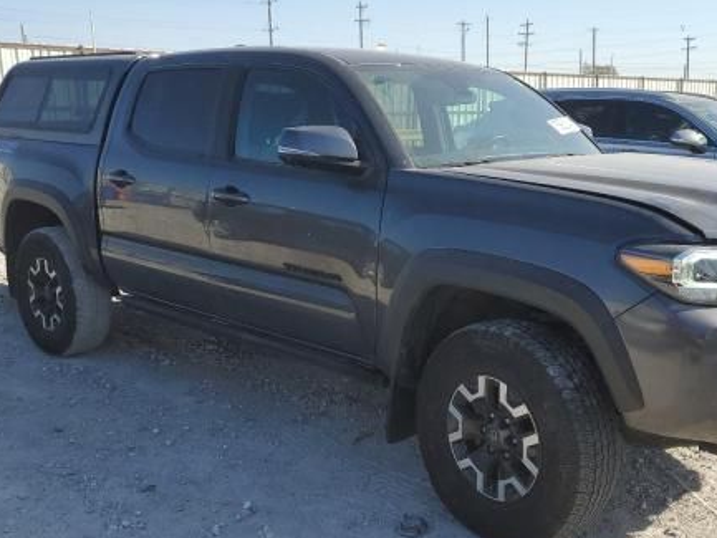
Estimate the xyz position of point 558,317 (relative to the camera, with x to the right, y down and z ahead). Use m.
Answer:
(0.69, 0.16, 2.85)

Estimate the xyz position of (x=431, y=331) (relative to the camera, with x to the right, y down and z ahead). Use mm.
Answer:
(297, 256, 3407)

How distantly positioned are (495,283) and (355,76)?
51.2 inches

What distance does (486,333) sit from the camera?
304 cm

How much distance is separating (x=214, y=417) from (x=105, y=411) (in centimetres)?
60

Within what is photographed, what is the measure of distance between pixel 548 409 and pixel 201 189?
218 cm

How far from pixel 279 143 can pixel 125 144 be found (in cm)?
147

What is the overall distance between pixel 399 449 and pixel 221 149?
1.71 m

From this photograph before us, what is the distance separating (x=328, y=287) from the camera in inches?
145

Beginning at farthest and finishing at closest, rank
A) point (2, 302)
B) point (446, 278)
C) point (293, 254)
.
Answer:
point (2, 302) > point (293, 254) > point (446, 278)

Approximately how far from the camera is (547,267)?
9.33 feet

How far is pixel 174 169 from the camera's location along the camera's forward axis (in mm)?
4396

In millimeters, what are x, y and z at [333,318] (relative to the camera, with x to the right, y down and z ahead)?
(-107, 217, 3683)

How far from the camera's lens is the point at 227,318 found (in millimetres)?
4311

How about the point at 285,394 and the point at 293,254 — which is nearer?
the point at 293,254

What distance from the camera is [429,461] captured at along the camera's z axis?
3309 millimetres

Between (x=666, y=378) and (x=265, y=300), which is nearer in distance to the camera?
(x=666, y=378)

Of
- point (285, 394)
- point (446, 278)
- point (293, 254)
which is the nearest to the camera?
point (446, 278)

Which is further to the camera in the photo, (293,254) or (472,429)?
(293,254)

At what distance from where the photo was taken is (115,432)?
427cm

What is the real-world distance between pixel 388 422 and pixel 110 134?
8.32ft

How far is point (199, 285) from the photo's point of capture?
4.37 meters

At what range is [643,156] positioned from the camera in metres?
4.11
